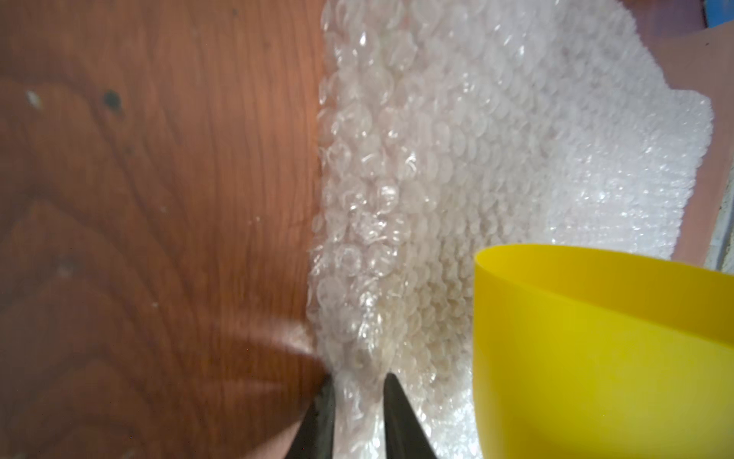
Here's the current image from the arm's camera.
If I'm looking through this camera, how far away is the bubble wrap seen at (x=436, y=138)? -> Looks like 8.8 centimetres.
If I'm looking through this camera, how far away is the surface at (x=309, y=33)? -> Looks like 6.8 centimetres.
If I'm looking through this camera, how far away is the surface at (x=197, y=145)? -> Looks like 6.1 centimetres.
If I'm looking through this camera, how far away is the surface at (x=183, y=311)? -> Looks like 6.5 centimetres.
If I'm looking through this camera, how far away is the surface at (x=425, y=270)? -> Looks like 9.8 centimetres.
